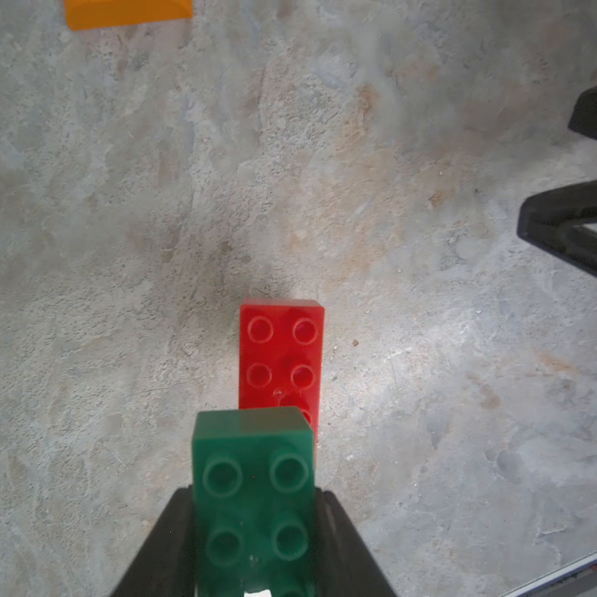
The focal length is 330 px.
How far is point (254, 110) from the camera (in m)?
0.172
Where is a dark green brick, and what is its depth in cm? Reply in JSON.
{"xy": [254, 483], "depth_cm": 7.6}
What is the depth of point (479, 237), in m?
0.185
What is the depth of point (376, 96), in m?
0.170
